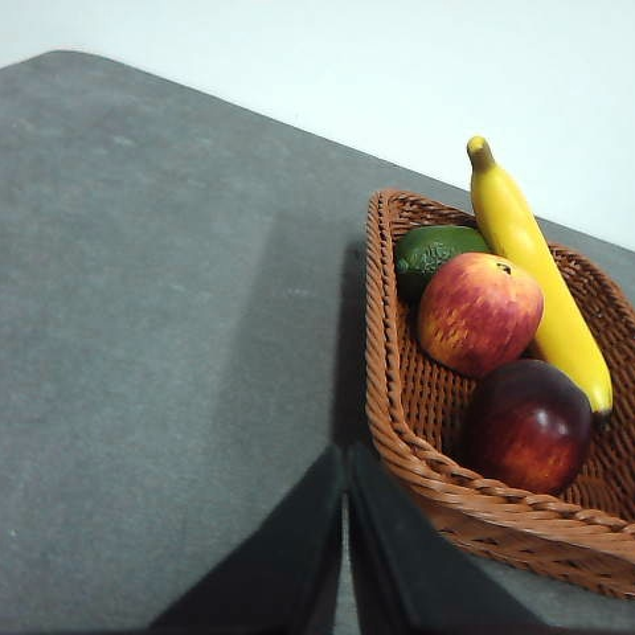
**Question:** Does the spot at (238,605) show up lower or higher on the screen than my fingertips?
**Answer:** Lower

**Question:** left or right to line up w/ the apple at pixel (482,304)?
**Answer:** Right

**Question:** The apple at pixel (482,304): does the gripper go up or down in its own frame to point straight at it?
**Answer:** Down

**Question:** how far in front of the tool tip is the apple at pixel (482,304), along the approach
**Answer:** 20.9 centimeters

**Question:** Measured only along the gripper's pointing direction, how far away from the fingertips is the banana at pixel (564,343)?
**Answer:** 24.0 centimeters

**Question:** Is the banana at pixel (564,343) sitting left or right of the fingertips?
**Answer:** Right

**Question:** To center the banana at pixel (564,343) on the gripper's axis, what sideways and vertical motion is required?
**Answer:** Right by 13.4 centimeters, down by 7.5 centimeters

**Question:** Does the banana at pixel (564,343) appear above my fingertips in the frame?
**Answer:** Yes

